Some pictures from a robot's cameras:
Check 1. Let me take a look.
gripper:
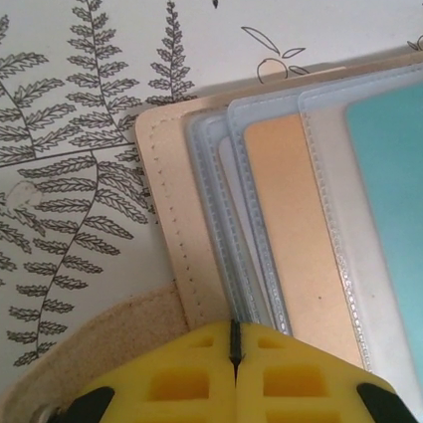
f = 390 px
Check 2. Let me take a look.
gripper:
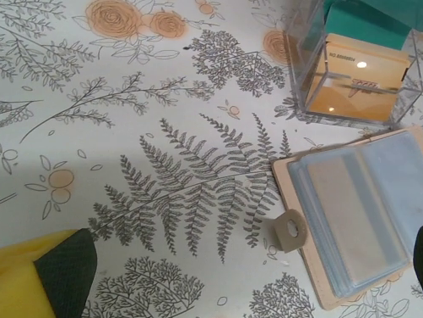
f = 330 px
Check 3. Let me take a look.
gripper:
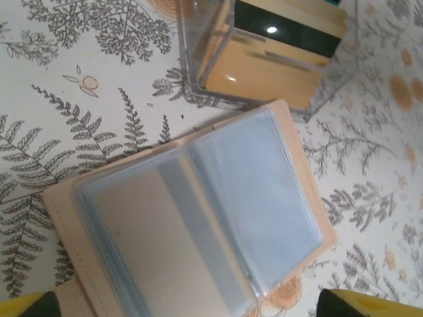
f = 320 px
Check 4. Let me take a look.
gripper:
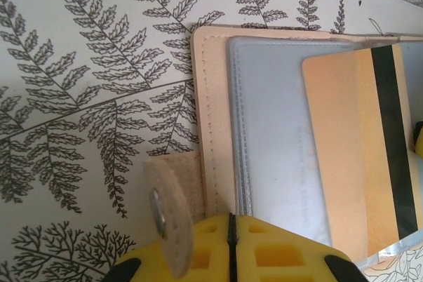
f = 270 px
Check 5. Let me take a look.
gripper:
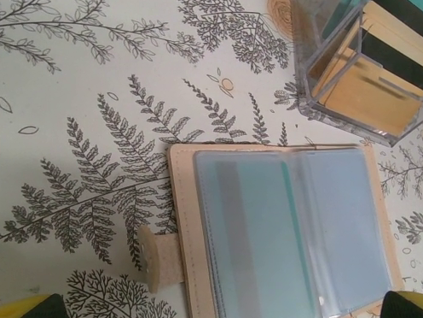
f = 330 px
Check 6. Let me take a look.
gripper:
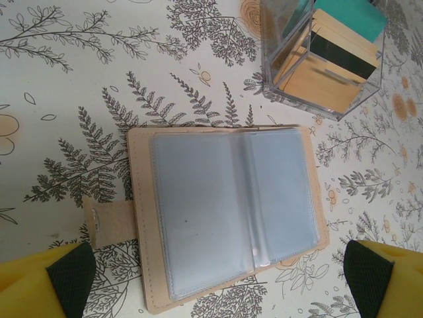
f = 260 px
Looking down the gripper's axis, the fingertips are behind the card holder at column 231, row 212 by 0.070 m.
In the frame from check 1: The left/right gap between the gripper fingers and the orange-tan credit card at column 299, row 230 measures 0.015 m to the right.
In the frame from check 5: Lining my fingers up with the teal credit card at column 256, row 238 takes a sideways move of 0.018 m to the right.
